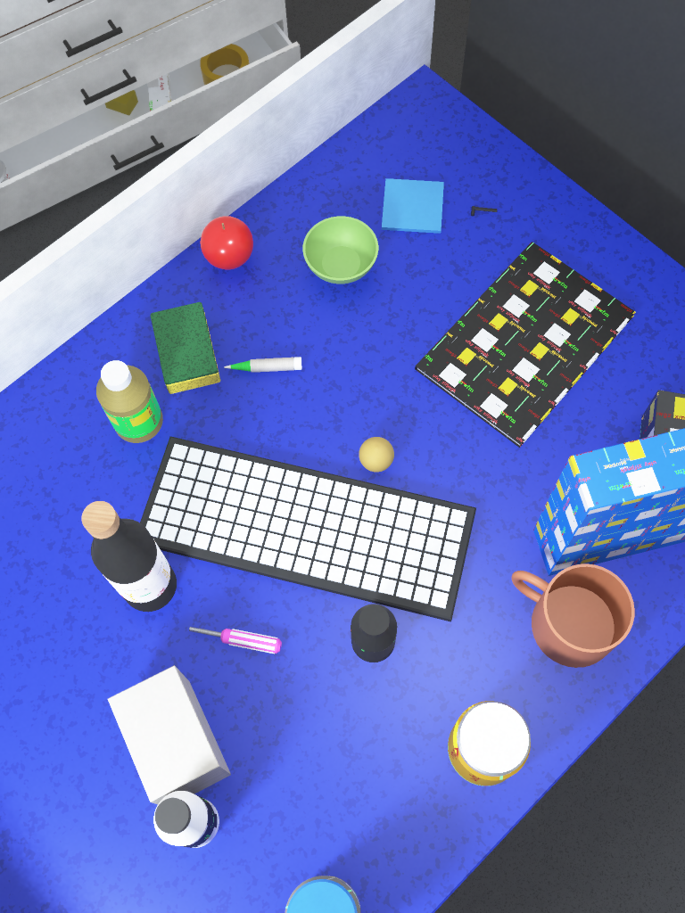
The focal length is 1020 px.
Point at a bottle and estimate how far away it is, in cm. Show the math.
Location: (373, 633)
Opposite edges: (350, 633), (396, 633)
Span in the image = 396 - 350 = 46 px
Actual span ≈ 4.5 cm
Distance = focal length · actual span / span in the image = 1020 · 4.5 / 46 = 99.8 cm
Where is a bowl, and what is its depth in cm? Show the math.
Location: (340, 250)
Opposite edges: (315, 274), (365, 224)
Span in the image = √((365 - 315)² + (274 - 224)²) = 71 px
Actual span ≈ 8.7 cm
Distance = focal length · actual span / span in the image = 1020 · 8.7 / 71 = 125.0 cm
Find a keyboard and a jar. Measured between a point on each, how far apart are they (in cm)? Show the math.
Keyboard: pixel (309, 528), depth ≈ 111.5 cm
Jar: pixel (489, 743), depth ≈ 95.0 cm
Gap across the image ≈ 25.7 cm
Depth gap = 111.5 - 95.0 = 16.5 cm
Distance = √(gap across the image² + depth gap²) = √(25.7² + 16.5²) = 30.5 cm
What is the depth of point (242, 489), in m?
1.13
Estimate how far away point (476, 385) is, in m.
1.19
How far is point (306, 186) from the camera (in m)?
1.31
